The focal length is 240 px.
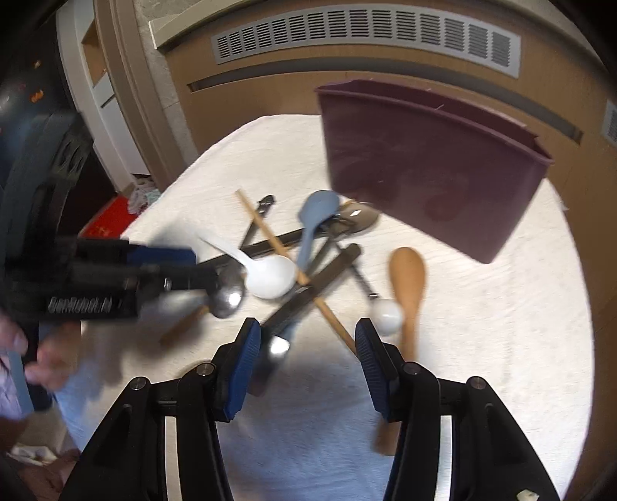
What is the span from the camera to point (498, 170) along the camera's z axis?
0.10m

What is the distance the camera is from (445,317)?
0.14m

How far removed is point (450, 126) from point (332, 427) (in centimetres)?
18.8

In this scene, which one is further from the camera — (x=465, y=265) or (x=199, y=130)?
(x=199, y=130)

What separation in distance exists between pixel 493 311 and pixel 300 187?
21.3cm

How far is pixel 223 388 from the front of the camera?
0.225 ft

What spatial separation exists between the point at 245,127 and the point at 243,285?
344 millimetres

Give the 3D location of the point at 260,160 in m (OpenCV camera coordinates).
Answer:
(-0.061, -0.134, 0.291)

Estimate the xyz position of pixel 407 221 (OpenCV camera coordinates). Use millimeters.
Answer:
(86, -35, 189)

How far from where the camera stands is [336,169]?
20.6 centimetres

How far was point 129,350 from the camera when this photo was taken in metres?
0.14

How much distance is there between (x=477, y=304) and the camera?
138mm

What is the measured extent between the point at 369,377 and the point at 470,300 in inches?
4.24

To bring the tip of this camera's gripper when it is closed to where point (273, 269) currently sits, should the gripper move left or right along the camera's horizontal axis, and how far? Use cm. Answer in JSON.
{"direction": "left", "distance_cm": 2.4}

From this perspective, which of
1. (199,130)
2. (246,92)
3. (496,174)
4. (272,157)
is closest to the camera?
(496,174)

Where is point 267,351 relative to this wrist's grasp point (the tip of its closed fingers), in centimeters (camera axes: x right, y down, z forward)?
(-2.5, 1.8, 0.6)

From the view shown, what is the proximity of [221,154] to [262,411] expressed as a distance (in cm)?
33.8

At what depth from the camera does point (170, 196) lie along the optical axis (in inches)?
10.73

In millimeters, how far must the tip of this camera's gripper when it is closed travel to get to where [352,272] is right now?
56

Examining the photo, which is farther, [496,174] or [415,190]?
[415,190]

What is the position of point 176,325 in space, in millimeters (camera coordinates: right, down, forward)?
(-100, 49, 158)

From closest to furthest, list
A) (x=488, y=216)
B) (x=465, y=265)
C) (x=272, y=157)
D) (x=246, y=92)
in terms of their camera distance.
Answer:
(x=488, y=216) → (x=465, y=265) → (x=272, y=157) → (x=246, y=92)

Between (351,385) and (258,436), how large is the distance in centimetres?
6.2

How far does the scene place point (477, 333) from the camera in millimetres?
126

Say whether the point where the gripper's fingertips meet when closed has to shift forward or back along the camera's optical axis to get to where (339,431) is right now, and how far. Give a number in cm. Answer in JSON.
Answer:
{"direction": "back", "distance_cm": 2.3}

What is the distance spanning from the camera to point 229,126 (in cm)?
51.9

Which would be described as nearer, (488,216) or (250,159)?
(488,216)
